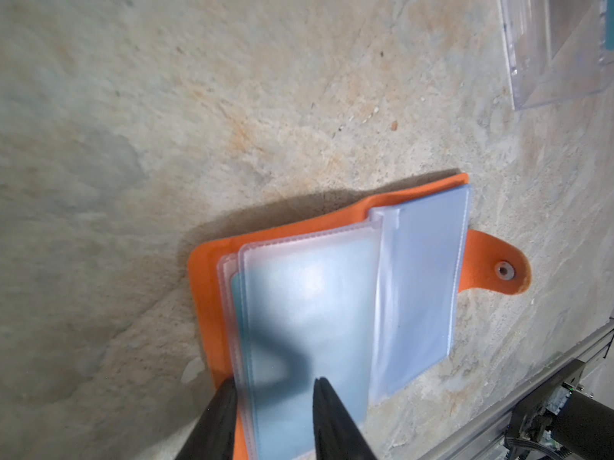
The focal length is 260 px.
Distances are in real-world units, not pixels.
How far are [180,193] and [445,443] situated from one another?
0.285 metres

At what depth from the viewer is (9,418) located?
0.055 metres

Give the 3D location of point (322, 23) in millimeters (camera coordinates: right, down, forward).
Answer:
(4, -62, 87)

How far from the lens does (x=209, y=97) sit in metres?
0.071

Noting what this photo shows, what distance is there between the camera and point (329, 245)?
89 mm

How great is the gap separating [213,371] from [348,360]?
2.14 inches

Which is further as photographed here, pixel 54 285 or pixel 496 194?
pixel 496 194

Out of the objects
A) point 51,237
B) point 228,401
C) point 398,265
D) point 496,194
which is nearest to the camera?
point 51,237

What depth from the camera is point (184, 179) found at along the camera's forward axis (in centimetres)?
7.1

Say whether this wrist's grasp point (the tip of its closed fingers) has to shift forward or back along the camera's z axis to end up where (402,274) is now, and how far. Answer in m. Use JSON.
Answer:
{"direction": "forward", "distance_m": 0.035}

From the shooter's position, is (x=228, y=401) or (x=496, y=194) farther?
(x=496, y=194)

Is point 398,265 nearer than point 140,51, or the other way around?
point 140,51

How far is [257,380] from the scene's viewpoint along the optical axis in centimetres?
8.5

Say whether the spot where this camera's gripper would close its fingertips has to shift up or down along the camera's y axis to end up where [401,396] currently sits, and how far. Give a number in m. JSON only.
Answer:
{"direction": "down", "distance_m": 0.044}

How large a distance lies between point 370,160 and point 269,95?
0.163ft

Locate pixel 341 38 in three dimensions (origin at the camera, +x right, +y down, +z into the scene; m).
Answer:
(0.011, -0.060, 0.092)

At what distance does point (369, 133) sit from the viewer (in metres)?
0.108

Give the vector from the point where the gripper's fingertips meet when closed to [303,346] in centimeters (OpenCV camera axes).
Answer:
(1.1, -1.7, 0.1)

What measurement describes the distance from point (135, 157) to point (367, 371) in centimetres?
11.9

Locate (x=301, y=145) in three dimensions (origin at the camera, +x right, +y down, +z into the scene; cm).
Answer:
(-0.3, -2.7, 9.1)

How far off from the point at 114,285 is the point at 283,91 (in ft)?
0.243

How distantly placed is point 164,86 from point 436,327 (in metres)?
0.166

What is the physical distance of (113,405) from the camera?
0.069m

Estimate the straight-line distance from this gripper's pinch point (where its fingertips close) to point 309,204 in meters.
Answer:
0.066

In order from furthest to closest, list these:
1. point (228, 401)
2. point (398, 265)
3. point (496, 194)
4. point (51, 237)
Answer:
point (496, 194), point (398, 265), point (228, 401), point (51, 237)

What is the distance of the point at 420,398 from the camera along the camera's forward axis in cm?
18.5

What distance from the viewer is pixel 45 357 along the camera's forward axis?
58 millimetres
